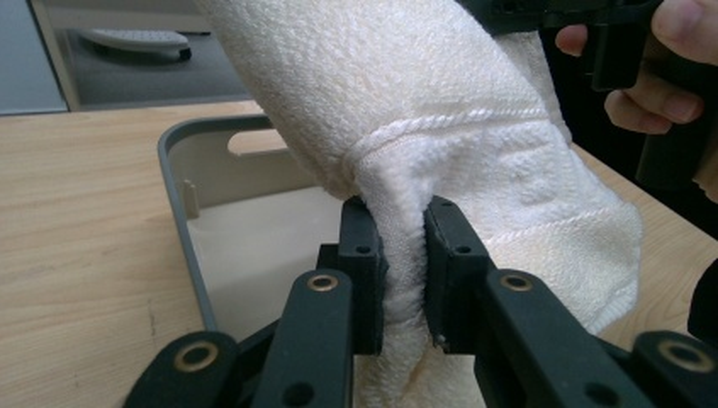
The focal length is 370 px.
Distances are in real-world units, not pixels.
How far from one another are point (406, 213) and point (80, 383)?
24.1 cm

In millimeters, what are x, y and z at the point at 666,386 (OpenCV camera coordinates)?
(42, 25, 50)

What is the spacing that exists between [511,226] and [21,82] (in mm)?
1487

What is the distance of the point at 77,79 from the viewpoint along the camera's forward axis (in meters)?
1.446

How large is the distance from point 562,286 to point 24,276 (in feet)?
1.083

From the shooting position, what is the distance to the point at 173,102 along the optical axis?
1470mm

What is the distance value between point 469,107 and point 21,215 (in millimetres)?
354

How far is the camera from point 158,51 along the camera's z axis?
68.30 inches

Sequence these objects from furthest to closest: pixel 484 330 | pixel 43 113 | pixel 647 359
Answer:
pixel 43 113 > pixel 484 330 > pixel 647 359

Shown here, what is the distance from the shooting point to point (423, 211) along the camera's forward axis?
95 mm

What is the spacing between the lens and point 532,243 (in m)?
0.112

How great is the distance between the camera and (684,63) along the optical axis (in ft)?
0.546

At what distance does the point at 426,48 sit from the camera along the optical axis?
4.06 inches

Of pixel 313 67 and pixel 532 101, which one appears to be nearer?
pixel 313 67

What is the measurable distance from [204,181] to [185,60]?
5.673ft

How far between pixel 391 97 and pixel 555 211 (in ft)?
0.228

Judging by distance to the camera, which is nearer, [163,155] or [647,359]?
[647,359]

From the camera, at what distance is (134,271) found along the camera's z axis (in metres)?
0.276

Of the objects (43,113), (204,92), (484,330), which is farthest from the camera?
(204,92)

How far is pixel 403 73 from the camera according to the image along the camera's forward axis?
0.319ft

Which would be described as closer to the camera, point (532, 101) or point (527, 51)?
point (532, 101)

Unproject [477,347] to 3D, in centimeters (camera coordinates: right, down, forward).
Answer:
(2.5, 3.1, 7.9)

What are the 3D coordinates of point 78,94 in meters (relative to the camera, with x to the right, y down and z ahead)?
(-1.053, -0.412, 1.372)
